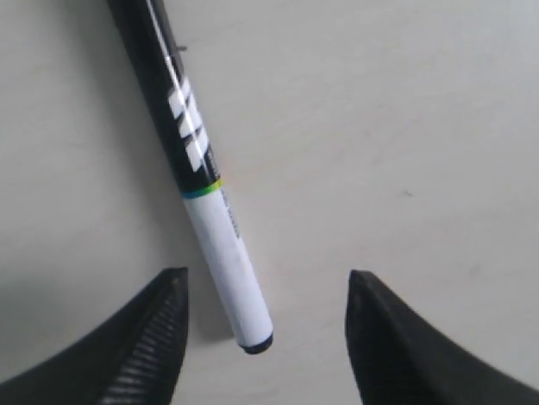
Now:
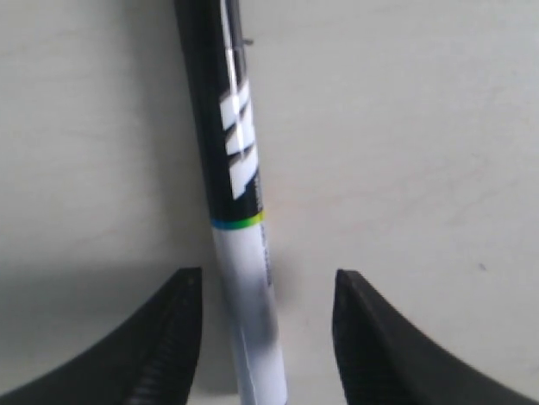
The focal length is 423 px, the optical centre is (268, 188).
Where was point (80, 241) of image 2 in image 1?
[79, 232]
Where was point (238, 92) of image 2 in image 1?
[181, 88]
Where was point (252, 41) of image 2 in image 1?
[185, 47]
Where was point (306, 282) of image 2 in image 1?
[270, 233]
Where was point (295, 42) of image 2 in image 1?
[219, 41]
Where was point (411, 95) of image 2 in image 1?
[319, 67]
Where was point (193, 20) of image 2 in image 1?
[134, 38]
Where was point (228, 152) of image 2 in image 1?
[182, 135]
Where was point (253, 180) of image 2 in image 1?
[207, 155]
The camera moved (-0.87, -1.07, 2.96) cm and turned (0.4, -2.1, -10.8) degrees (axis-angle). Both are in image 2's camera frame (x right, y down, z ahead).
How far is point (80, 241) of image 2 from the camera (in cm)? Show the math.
In image 1: (79, 232)
Lens distortion: small
Corrected for the turn = (79, 232) rotated by (-0.4, 2.1, 10.8) degrees = (92, 200)
Shift in y = 200 - 241 = -41 px
Pixels from centre = 200 - 188 = 12 px
Depth = (focal length * move down - pixels from centre * move ahead) / shift = (423 * (-1.07) - 12 * 2.96) / (-41) = (-452.61 - 35.52) / (-41) = -488.13 / (-41) = 11.9 cm
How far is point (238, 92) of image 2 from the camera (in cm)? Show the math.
In image 1: (181, 88)
Lens distortion: small
Corrected for the turn = (181, 88) rotated by (-0.4, 2.1, 10.8) degrees = (217, 79)
Shift in x = 217 - 238 = -21 px
Pixels from centre = 217 - 268 = -51 px
Depth = (focal length * move right - pixels from centre * move ahead) / shift = (423 * (-0.87) - (-51) * 2.96) / (-21) = (-368.01 - (-150.96)) / (-21) = -217.05 / (-21) = 10.3 cm
